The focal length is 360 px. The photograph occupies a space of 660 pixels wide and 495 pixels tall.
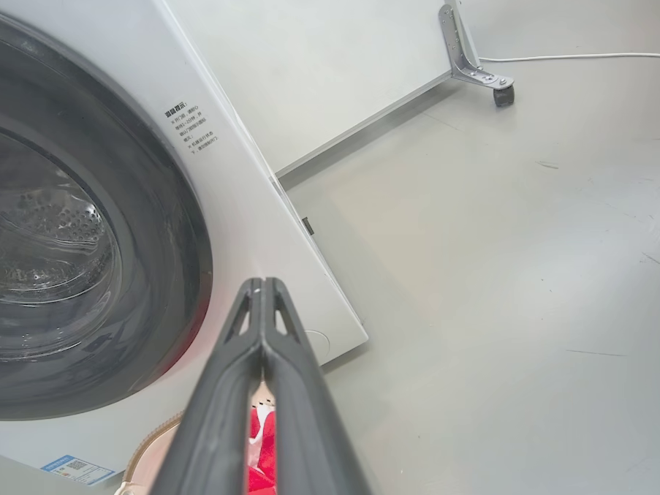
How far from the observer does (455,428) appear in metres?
0.487

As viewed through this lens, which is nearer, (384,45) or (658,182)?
(658,182)

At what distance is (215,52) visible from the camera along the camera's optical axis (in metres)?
0.921

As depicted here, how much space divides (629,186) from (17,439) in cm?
106.9

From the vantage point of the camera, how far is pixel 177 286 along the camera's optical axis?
1.315 feet

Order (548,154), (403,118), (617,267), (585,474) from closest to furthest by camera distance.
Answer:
1. (585,474)
2. (617,267)
3. (548,154)
4. (403,118)

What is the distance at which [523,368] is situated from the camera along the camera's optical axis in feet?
1.676

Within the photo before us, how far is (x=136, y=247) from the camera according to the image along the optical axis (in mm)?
380

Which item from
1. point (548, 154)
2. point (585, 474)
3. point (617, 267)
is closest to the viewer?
point (585, 474)

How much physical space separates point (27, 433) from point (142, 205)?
0.444 meters

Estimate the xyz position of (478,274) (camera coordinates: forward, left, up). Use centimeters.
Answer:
(65.8, -25.0, -4.8)

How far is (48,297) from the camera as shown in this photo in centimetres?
42.0

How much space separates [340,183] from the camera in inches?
43.98

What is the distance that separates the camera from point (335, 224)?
96.6 centimetres

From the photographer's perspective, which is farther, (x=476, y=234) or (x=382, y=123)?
(x=382, y=123)

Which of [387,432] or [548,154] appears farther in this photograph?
[548,154]

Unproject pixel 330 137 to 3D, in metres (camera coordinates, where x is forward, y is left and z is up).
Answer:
(1.129, 0.003, 0.330)

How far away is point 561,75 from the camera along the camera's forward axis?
1.004 meters

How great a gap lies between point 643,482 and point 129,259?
588 mm

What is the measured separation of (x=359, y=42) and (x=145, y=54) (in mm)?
824

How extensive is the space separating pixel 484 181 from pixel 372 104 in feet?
1.434

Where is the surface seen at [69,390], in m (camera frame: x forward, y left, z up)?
(0.419, 0.344, -0.188)

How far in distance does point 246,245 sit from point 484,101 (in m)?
0.912
